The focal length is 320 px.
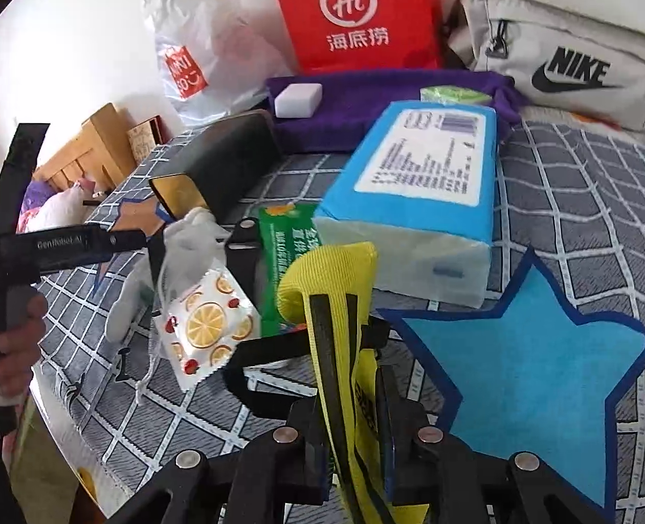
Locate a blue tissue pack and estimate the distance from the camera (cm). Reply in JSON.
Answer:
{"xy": [423, 190], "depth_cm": 14.7}

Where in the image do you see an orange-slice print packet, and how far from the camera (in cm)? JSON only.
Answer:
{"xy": [206, 323], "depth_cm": 17.5}

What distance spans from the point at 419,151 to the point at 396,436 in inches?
6.13

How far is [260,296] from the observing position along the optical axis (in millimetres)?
189

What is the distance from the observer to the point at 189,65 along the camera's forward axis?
41.2 centimetres

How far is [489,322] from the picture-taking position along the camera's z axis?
0.147 meters

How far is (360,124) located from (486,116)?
4.70 inches

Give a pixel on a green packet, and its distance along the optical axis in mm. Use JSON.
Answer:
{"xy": [280, 252], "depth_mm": 203}

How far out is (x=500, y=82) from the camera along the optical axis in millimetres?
294

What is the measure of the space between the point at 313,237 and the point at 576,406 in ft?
0.623

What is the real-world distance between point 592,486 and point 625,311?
0.323 ft

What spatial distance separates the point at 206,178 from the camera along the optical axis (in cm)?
25.6

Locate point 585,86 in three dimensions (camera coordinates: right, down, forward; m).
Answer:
(0.332, -0.249, 0.256)

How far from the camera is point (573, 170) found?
0.690 feet

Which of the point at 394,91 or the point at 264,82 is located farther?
the point at 264,82

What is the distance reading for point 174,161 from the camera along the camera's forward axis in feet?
0.896

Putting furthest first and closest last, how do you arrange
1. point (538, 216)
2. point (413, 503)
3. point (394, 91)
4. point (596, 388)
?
point (394, 91)
point (538, 216)
point (596, 388)
point (413, 503)

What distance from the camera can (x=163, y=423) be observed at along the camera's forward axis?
0.160 metres

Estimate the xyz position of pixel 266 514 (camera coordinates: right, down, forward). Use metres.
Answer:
(-0.013, 0.049, 0.047)

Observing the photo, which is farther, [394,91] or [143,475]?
[394,91]
